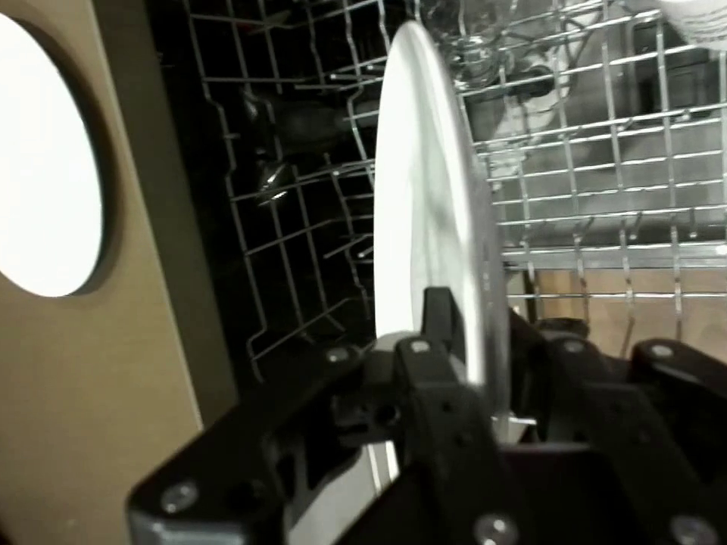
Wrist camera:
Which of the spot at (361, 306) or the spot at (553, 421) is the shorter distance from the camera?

The spot at (553, 421)

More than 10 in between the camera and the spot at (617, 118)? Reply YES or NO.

YES

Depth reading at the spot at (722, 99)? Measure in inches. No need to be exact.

17 in

